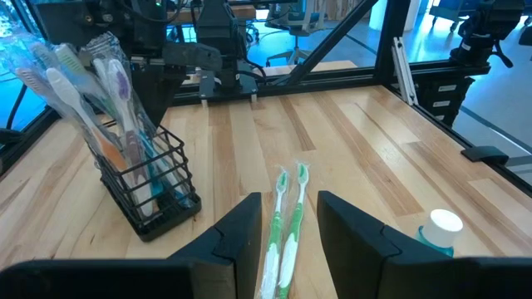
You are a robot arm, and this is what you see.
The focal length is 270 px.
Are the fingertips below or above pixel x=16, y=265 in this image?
above
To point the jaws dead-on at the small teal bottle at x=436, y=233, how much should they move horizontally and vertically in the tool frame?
right: 11.9 centimetres; down: 7.3 centimetres
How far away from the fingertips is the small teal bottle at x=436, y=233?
approx. 15.8 centimetres
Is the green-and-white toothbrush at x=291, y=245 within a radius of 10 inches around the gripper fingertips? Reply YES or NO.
YES
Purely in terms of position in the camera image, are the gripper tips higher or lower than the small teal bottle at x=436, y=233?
higher
